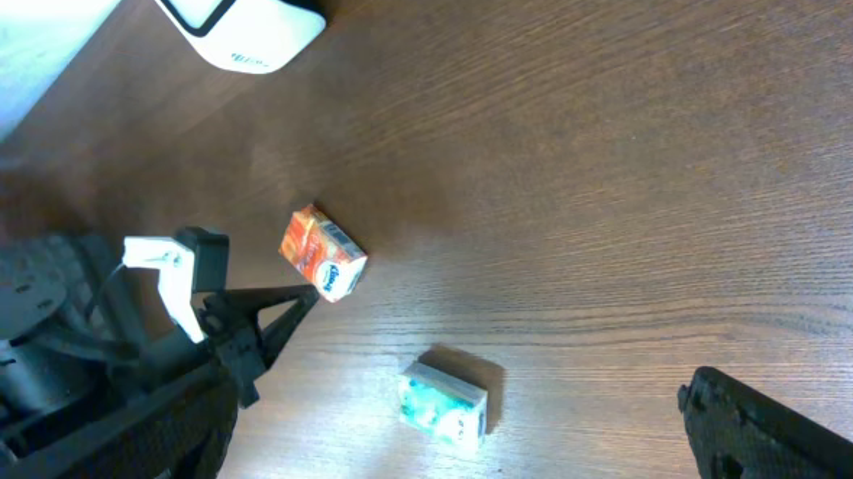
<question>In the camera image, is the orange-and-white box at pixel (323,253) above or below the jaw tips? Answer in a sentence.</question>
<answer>The orange-and-white box at pixel (323,253) appears above the jaw tips in the camera image.</answer>
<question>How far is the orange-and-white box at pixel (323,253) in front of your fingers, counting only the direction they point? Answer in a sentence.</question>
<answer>The orange-and-white box lies ahead of the gripper tips, along the gripper axis, by 281 mm.</answer>
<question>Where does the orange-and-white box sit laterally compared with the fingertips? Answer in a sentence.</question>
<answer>The lateral move that lines the hand up with the orange-and-white box is 119 mm left.</answer>
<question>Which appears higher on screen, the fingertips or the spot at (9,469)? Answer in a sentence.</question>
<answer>In the camera image, the fingertips appear higher than the spot at (9,469).</answer>
